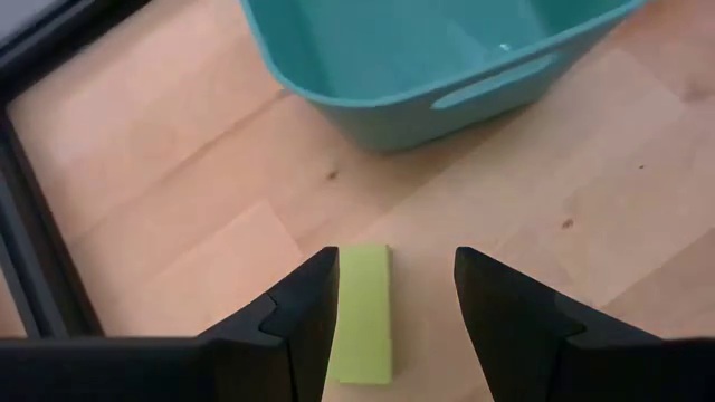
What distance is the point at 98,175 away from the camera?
8.29 inches

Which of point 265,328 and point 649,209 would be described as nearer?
point 265,328

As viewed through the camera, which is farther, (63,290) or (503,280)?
(63,290)

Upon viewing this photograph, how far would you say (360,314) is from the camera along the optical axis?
0.170m

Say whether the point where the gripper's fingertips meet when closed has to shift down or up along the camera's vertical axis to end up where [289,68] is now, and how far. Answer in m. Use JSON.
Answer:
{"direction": "up", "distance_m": 0.070}

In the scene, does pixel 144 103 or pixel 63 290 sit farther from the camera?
pixel 144 103

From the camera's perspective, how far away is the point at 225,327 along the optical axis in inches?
2.44

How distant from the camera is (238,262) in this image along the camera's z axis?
0.188 metres

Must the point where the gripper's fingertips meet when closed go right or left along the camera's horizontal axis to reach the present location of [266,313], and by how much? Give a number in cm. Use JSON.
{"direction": "left", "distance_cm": 2.7}

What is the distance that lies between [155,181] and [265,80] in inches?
3.33

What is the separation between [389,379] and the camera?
0.161 metres

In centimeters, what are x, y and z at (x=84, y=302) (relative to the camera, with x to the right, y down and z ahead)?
(-15.1, 5.3, 19.5)

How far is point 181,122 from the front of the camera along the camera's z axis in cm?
21.0

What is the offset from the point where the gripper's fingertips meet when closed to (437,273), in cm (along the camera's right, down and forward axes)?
(2.7, 1.4, 6.4)

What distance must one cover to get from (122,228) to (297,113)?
0.387ft

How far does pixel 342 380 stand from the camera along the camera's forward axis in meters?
0.164

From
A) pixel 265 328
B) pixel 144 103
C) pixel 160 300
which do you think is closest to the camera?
pixel 265 328

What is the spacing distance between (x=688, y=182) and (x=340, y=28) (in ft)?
0.626

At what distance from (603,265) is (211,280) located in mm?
191

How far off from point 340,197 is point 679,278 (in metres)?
0.159

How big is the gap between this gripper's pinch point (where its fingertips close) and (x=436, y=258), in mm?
71

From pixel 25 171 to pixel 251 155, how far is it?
141 mm

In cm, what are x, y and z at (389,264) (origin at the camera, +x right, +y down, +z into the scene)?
(1.4, 2.9, 17.7)

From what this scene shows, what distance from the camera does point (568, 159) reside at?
0.175 m

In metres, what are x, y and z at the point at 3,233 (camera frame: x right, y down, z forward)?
(-0.194, 0.016, 0.195)

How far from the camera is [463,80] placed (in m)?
0.112

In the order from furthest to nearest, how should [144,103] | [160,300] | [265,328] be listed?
1. [144,103]
2. [160,300]
3. [265,328]
